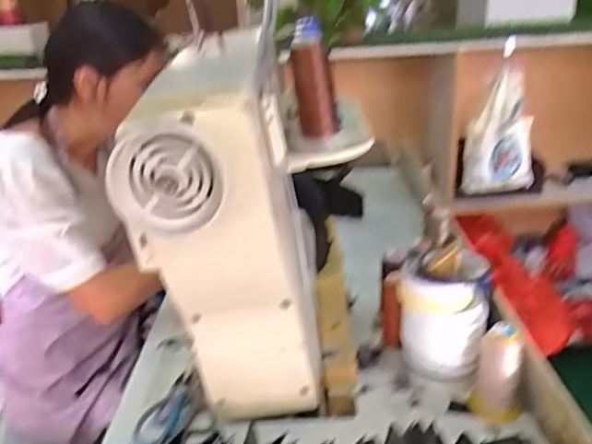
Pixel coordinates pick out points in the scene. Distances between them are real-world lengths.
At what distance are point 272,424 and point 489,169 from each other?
118.4 cm

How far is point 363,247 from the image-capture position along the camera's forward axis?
107.9cm

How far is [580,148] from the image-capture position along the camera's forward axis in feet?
6.035

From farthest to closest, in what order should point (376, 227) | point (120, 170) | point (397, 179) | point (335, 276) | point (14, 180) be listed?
point (397, 179), point (376, 227), point (335, 276), point (14, 180), point (120, 170)

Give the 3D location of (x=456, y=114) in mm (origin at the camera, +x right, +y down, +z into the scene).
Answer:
(488, -326, 1659)

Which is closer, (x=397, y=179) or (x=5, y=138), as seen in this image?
(x=5, y=138)

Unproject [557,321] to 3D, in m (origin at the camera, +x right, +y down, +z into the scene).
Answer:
(0.867, 0.329, 1.816)

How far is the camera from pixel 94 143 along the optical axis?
102.5cm

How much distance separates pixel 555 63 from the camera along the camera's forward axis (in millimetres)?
1570

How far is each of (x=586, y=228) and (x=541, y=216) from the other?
15.7 cm

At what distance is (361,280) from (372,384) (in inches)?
12.37

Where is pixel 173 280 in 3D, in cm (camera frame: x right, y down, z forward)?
(-12.9, 6.2, 57.8)

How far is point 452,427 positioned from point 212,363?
313 millimetres

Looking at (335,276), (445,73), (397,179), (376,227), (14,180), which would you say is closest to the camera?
(14,180)

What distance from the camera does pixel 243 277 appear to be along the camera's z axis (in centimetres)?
58.9

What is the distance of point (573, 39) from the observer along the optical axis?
1.564 metres

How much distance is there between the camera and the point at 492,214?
1.961 m

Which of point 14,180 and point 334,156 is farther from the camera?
point 14,180

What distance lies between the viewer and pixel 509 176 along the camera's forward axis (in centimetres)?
163.6

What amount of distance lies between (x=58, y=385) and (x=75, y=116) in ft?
1.594

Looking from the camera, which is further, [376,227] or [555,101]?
[555,101]

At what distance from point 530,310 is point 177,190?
1.690m

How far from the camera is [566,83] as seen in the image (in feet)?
5.363
